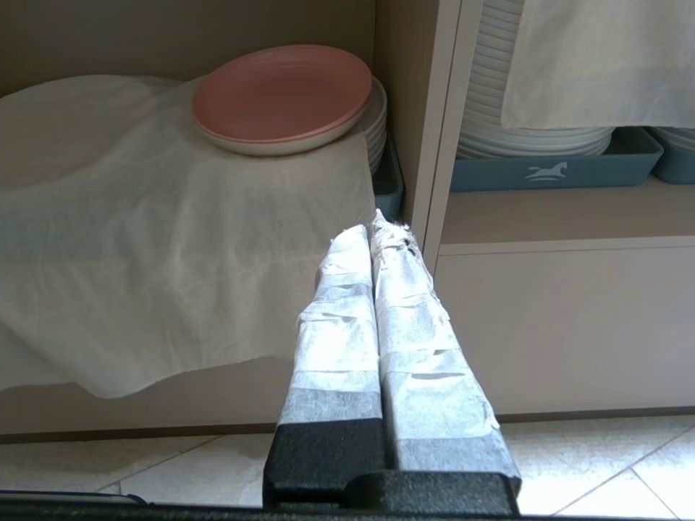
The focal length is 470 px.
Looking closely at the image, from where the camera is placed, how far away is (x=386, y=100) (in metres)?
0.498

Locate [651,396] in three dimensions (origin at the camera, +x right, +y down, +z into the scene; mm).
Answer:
(455, 205, 700)

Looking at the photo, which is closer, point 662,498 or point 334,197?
point 334,197

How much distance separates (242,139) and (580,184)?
374 mm

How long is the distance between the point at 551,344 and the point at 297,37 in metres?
0.531

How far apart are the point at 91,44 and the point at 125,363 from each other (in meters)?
0.444

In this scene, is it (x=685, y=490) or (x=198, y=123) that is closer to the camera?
(x=198, y=123)

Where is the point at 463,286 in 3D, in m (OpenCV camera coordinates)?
(0.125, 0.028, 0.501)

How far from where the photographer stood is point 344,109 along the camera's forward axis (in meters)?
0.467

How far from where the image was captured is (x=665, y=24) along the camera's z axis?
1.372 ft

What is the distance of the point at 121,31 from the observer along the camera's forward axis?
2.031 feet

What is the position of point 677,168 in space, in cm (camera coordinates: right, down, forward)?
(37.2, -10.3, 52.7)

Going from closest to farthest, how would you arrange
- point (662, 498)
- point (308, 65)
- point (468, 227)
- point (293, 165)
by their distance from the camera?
point (293, 165) < point (468, 227) < point (308, 65) < point (662, 498)

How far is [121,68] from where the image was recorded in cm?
65.2

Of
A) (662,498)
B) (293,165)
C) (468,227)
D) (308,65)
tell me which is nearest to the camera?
(293,165)

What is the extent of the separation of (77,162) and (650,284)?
24.72 inches

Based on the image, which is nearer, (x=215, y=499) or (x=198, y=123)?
(x=198, y=123)

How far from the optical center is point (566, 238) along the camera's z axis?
0.472 metres

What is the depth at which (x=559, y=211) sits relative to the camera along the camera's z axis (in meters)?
0.501

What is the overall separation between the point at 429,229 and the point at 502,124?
0.449ft

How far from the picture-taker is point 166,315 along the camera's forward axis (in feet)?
1.588

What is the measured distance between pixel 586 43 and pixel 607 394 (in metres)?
0.499

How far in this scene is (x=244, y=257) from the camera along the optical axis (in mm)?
458
